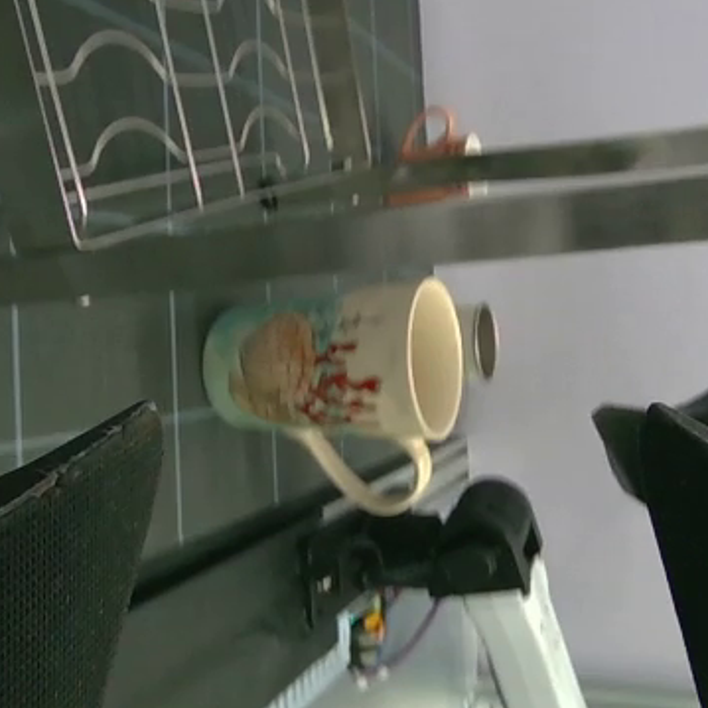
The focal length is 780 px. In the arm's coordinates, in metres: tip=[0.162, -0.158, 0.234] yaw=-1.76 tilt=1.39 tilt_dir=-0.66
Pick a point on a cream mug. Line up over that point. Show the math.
Cream mug: at (363, 361)
Spot straight below the gripper: left of the image
Offset right in the image ≈ 0.237 m
Offset up in the image ≈ 0.044 m
Image right, in the arm's axes = (cos(yaw), sin(yaw)) = (cos(-1.76), sin(-1.76)) = (-0.188, -0.982)
Image up, in the arm's axes = (-sin(yaw), cos(yaw)) = (0.982, -0.188)
Move = offset right × image right + offset up × image up = 0.237 × (-0.188, -0.982) + 0.044 × (0.982, -0.188) = (-0.001, -0.241) m
Target = tip + move = (0.162, -0.158) + (-0.001, -0.241) = (0.161, -0.399) m
Distance to move = √((-0.001)² + (-0.241)²) = 0.241 m
Lined up to begin with (within 0.02 m)? 0.241 ≥ 0.02, so no
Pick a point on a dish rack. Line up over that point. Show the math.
Dish rack: at (180, 121)
Spot straight below the gripper: left of the image
Offset right in the image ≈ 0.179 m
Offset up in the image ≈ 0.172 m
Image right, in the arm's axes = (cos(yaw), sin(yaw)) = (cos(-1.76), sin(-1.76)) = (-0.188, -0.982)
Image up, in the arm's axes = (-sin(yaw), cos(yaw)) = (0.982, -0.188)
Move = offset right × image right + offset up × image up = 0.179 × (-0.188, -0.982) + 0.172 × (0.982, -0.188) = (0.135, -0.208) m
Target = tip + move = (0.162, -0.158) + (0.135, -0.208) = (0.297, -0.366) m
Distance to move = √(0.135² + (-0.208)²) = 0.248 m
Lined up to begin with (within 0.02 m)? 0.248 ≥ 0.02, so no
